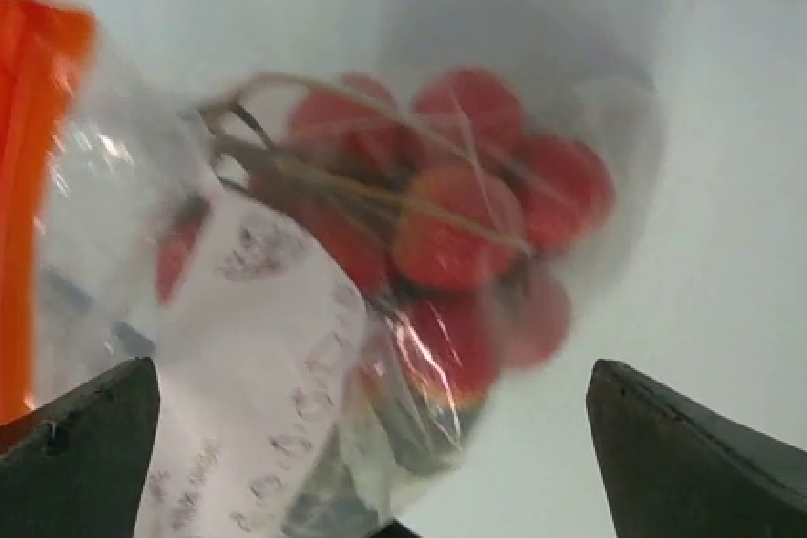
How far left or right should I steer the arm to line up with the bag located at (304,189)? Left 0.8 inches
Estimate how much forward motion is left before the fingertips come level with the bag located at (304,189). Approximately 2.9 inches
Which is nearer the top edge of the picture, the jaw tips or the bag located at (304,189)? The bag located at (304,189)
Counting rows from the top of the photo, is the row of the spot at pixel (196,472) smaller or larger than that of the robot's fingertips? Larger
